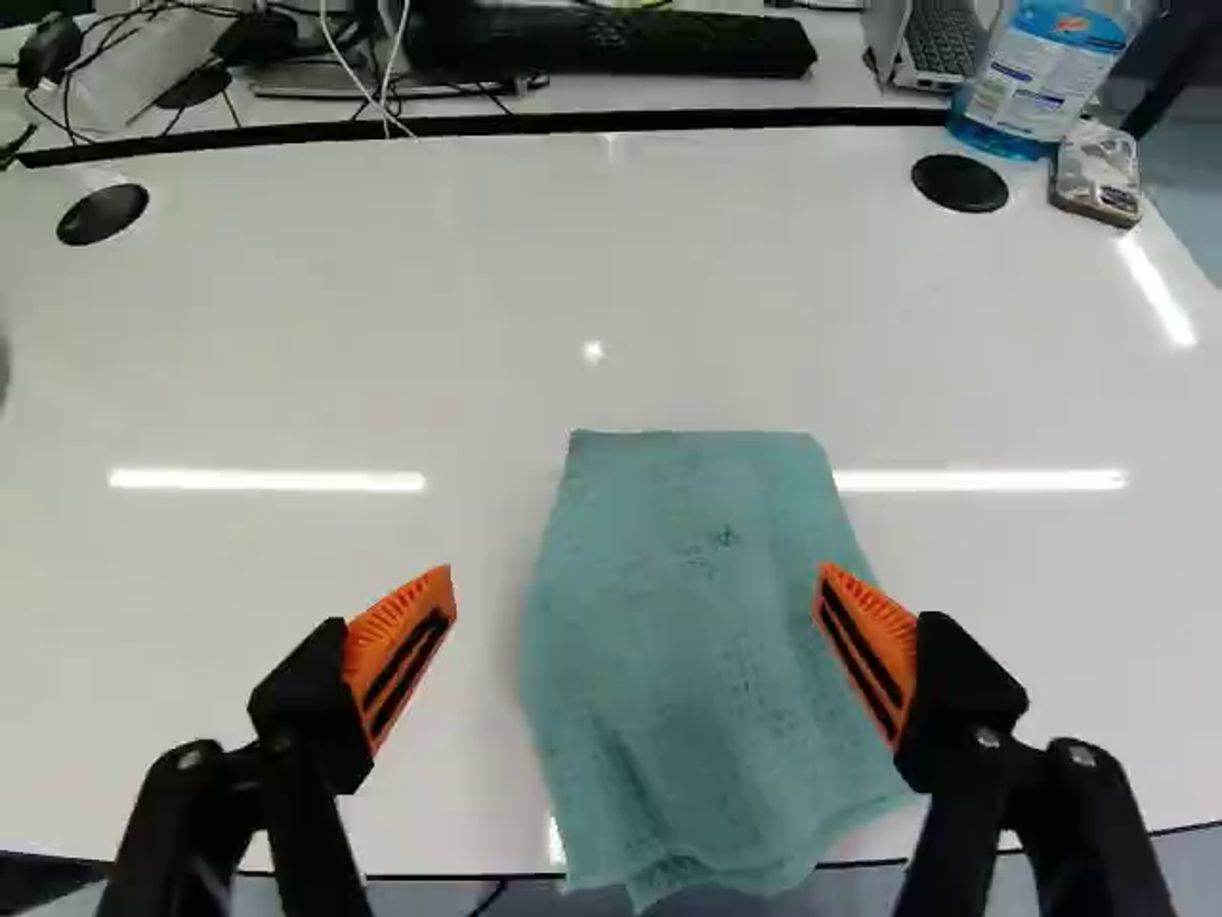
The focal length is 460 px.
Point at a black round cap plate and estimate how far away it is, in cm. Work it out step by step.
Position in the image: (957, 182)
Edges: (914, 169), (1006, 199)
Size in pixels = √((1006 - 914)² + (199 - 169)²) = 97 px
Physical size ≈ 8.8 cm
Depth = focal length · physical size / size in pixels = 460 · 8.8 / 97 = 41.7 cm
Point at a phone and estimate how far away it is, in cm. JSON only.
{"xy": [1096, 176], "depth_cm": 41.6}
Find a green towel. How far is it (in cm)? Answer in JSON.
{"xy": [711, 749], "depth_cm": 20.5}
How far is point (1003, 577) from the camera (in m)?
0.268
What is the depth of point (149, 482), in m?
0.298
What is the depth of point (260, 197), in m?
0.428
